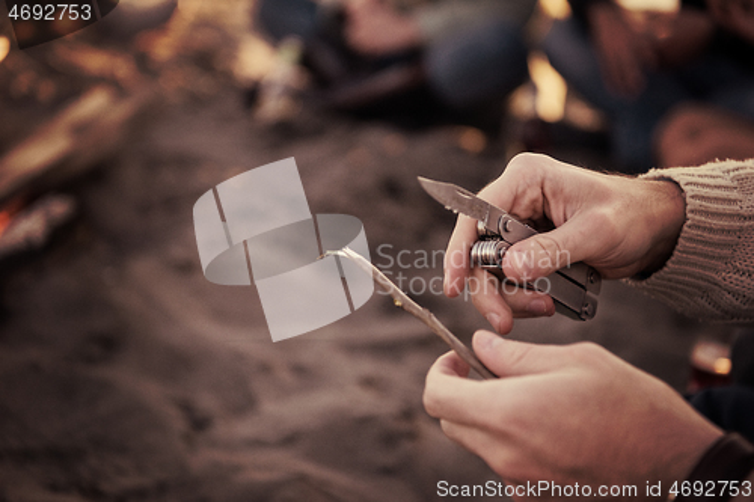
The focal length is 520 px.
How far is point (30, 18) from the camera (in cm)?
42.1
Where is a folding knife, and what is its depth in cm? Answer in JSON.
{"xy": [510, 232], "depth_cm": 31.8}
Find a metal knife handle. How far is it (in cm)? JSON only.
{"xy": [551, 285], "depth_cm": 33.2}
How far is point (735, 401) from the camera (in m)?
0.359
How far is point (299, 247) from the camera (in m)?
0.372
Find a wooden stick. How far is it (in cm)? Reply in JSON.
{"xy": [415, 309], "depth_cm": 29.4}
